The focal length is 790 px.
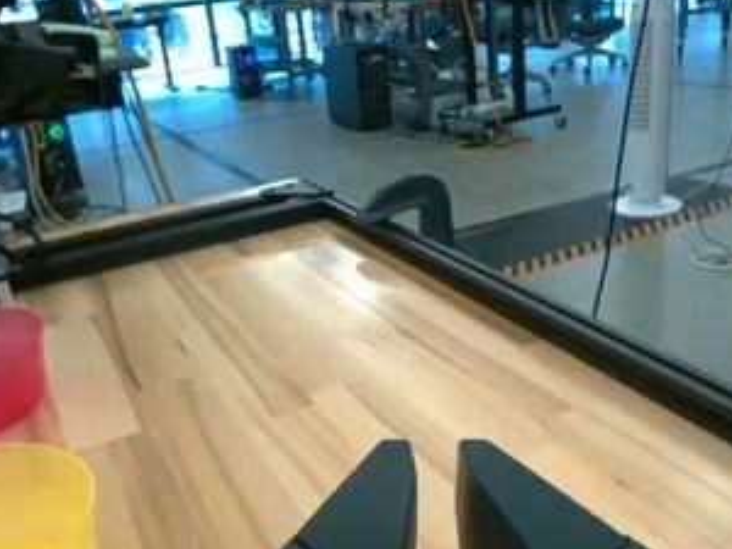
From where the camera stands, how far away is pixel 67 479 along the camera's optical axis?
358 millimetres

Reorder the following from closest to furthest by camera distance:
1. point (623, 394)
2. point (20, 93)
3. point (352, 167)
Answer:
1. point (623, 394)
2. point (20, 93)
3. point (352, 167)

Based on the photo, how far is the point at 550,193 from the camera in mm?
3593

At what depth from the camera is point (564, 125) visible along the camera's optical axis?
4.846 meters

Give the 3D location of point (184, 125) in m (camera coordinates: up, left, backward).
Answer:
(0.915, 1.128, -5.012)

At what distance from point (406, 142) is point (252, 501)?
14.445 ft

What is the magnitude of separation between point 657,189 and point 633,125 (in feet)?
0.903

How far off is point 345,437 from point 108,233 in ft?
1.432

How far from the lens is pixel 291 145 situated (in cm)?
470.6

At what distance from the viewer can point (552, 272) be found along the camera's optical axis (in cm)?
278.0

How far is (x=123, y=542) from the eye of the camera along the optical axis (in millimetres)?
359

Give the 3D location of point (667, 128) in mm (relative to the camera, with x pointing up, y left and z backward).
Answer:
(572, -1189, -3159)

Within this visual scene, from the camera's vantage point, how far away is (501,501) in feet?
0.281

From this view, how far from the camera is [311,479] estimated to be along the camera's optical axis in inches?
15.49

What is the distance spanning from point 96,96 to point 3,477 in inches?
13.56

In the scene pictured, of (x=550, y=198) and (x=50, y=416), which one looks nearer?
(x=50, y=416)

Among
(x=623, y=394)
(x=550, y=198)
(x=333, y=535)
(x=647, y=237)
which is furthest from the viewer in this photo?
(x=550, y=198)

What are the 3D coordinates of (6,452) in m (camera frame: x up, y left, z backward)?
(-0.085, 0.171, -0.372)

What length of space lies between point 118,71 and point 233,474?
377mm

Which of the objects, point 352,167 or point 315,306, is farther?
point 352,167

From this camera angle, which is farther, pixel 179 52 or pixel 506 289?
pixel 179 52

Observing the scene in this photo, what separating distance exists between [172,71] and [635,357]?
5.115m

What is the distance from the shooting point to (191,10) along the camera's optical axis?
5115 millimetres
